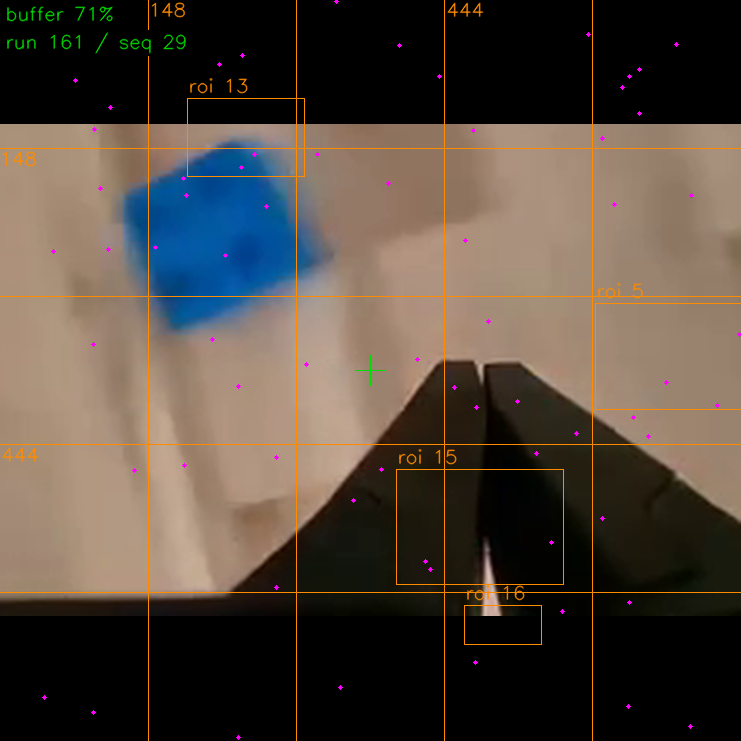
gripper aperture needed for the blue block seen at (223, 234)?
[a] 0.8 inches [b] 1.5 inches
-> b
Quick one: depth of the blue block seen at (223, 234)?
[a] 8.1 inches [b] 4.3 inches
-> a
